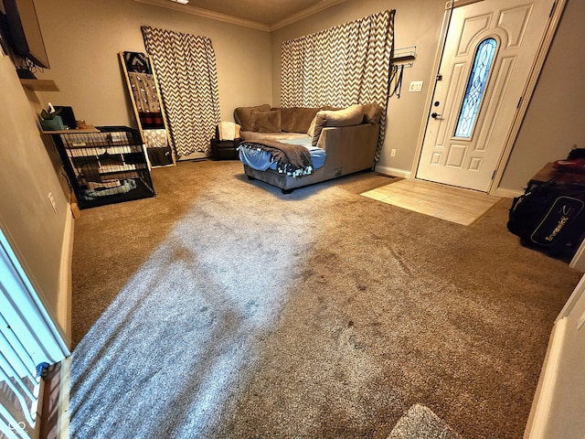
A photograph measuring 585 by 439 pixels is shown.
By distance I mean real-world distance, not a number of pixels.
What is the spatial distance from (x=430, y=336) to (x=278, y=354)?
0.71 m

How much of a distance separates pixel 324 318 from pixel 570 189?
1.98 m

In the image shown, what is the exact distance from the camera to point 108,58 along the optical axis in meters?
3.46

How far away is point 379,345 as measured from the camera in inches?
41.3

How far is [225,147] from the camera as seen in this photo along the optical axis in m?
4.45

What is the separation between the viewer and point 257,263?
5.28 ft

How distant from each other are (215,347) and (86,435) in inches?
17.4

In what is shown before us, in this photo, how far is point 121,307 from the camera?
1242 mm

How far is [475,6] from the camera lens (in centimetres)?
252

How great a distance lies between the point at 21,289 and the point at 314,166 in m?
2.55

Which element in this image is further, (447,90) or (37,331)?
(447,90)

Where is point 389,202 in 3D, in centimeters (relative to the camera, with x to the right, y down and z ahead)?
(109, -19, 263)

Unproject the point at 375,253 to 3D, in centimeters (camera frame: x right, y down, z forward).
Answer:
(60, 25, 172)

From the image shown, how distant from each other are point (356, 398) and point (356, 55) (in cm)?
408

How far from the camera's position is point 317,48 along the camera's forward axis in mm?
3945

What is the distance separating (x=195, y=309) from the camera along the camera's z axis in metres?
1.24

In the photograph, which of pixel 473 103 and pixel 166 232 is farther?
pixel 473 103

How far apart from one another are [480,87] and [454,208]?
1.47 m

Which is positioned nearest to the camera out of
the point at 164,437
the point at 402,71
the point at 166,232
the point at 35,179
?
the point at 164,437

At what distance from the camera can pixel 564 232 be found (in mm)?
1658

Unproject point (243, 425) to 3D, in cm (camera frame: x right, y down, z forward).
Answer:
(-16, 68, 78)

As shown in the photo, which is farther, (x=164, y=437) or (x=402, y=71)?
(x=402, y=71)

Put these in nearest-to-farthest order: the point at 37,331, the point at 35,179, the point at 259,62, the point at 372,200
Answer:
1. the point at 37,331
2. the point at 35,179
3. the point at 372,200
4. the point at 259,62
